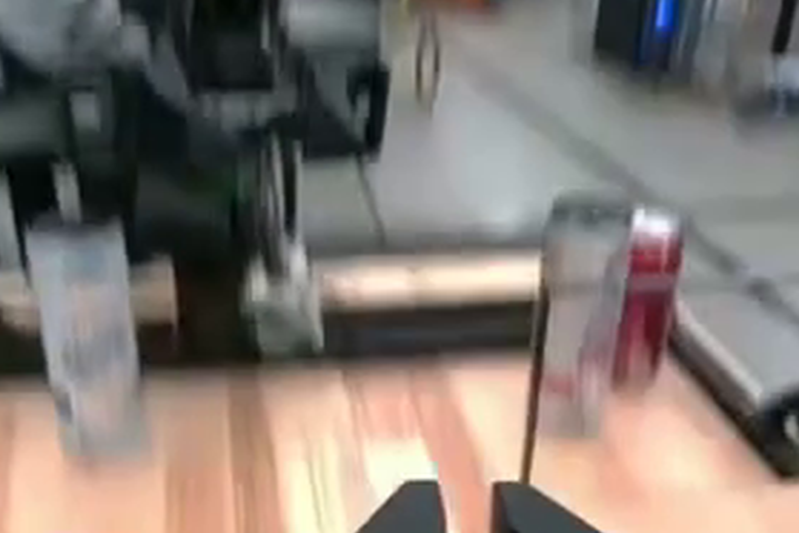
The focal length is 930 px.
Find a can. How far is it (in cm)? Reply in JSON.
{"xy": [651, 256], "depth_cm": 66.5}
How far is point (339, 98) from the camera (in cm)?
50.3
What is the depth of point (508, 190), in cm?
336.9
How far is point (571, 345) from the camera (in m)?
0.631
